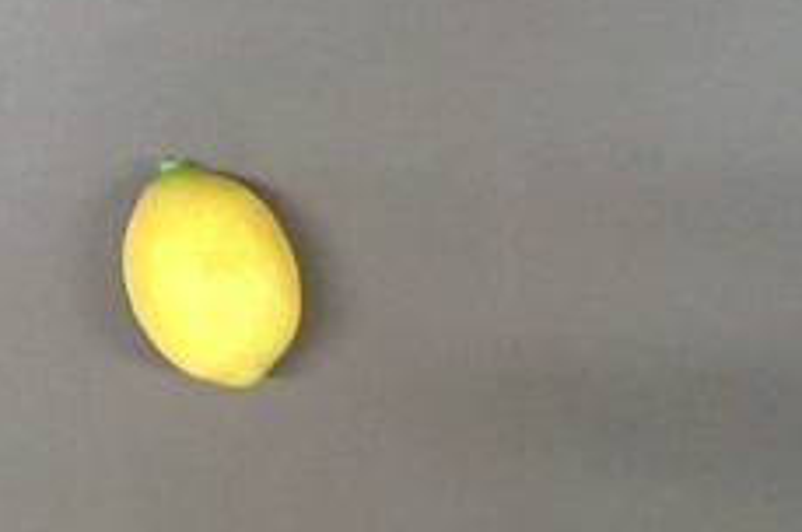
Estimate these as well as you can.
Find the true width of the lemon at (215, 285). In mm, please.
74 mm.
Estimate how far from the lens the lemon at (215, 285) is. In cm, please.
52.2 cm.
